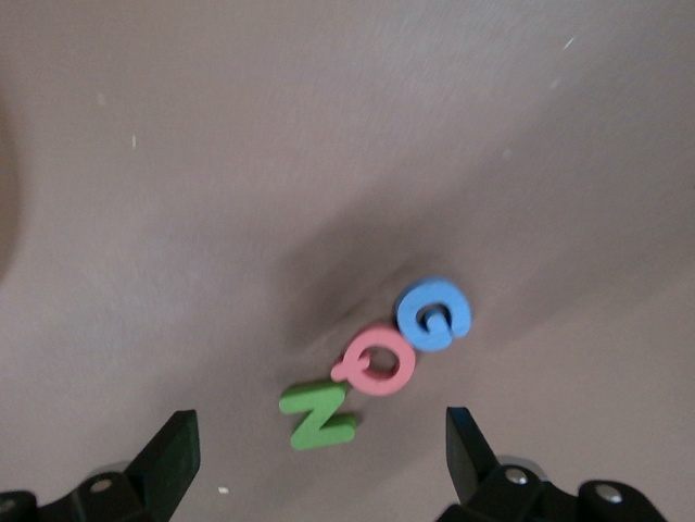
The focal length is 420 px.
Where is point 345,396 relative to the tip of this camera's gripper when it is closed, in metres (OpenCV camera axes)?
(0.009, 0.005, 0.038)

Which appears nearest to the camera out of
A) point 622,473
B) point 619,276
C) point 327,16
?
point 327,16

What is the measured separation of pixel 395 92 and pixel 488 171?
0.166 feet

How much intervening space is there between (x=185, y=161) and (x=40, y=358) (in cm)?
12.4

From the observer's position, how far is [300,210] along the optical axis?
0.18 m

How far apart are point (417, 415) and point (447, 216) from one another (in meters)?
0.10

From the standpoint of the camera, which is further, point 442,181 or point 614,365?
point 614,365

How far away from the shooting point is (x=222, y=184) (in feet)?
0.59

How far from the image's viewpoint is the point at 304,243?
0.612 ft

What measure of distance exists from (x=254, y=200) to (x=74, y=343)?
4.51 inches

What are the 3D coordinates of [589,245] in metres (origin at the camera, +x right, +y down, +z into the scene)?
(0.106, -0.008, 0.185)

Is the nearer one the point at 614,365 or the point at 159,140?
the point at 159,140

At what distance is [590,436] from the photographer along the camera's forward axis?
0.686ft

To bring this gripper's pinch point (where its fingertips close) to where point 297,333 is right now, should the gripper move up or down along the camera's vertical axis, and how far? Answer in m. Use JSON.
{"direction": "up", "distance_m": 0.027}

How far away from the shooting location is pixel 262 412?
0.21 metres

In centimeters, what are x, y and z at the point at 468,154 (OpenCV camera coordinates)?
(5.0, -4.5, 17.6)

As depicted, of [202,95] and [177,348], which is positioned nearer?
[202,95]

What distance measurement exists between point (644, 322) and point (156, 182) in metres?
0.23

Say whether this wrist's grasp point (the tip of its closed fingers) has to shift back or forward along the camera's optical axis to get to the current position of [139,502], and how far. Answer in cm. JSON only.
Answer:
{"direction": "back", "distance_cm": 7.1}

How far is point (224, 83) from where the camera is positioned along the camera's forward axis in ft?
0.56

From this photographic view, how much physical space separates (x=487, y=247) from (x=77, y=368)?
0.20 meters

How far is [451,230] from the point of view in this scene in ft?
0.60

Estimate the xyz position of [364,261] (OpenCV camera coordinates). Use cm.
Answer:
(0.6, -0.1, 18.8)

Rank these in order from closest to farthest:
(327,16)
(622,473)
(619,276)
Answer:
(327,16), (619,276), (622,473)

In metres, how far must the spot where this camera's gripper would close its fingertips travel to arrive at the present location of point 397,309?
0.06

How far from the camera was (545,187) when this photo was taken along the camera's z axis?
179 mm

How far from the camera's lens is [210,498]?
22.3 centimetres
